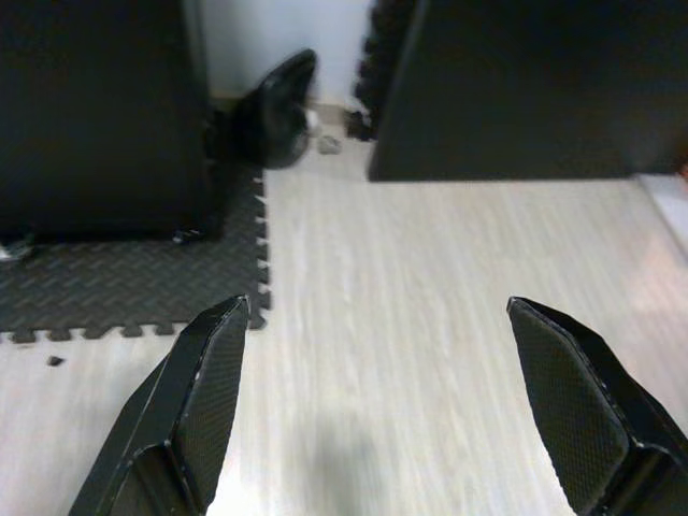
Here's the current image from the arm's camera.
- Report the depth value at the point at (163, 300).
- approx. 823 mm
- does the point at (54, 467) sit closer to the lens than the pale wood floor at pixel (430, 323) does
- yep
- If I'm looking through this camera, how far away is the point at (266, 23)?
- approx. 891 mm
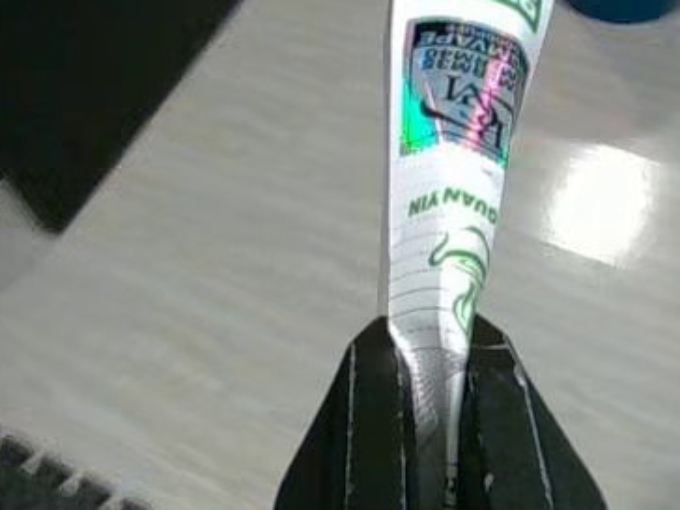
- Report the depth value at the flattened white tube at pixel (456, 167).
- approx. 106 mm
- does the point at (456, 103) sit closer to the lens than the point at (576, 301) does
- yep
- If I'm looking through this camera, how far away is the point at (439, 438)?
- approx. 85 mm
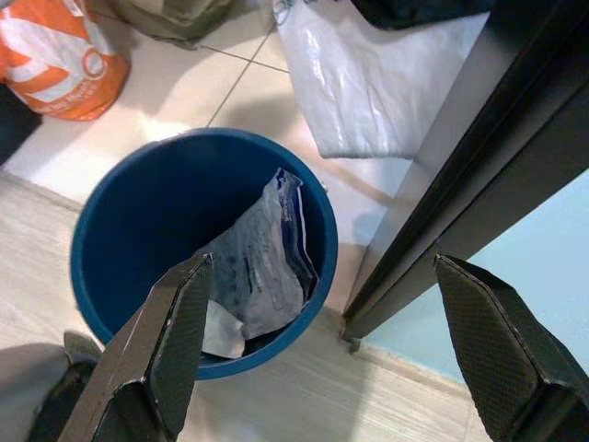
- Report the depth value at the crumpled grey plastic bag at pixel (262, 261).
- approx. 527 mm
- does the point at (141, 98) sit closer to the lens than the point at (407, 300) does
- nope
- If I'm looking through this camera, how far away is the point at (372, 316)?
- approx. 444 mm
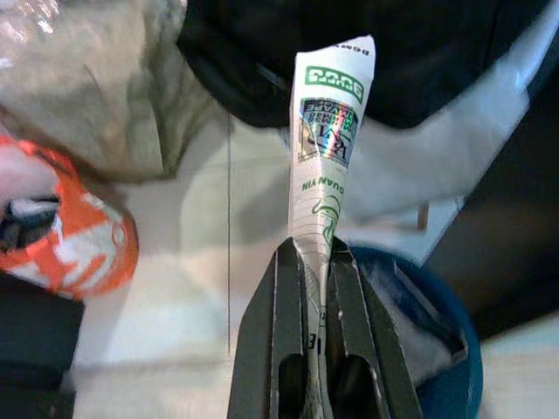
- Report the depth value at the paper wrapper at pixel (327, 157).
- approx. 106 mm
- does the point at (340, 395) sit closer to the lens than the point at (264, 236) does
- yep
- If I'm looking through this camera, how far away is the point at (486, 62)?
- approx. 467 mm
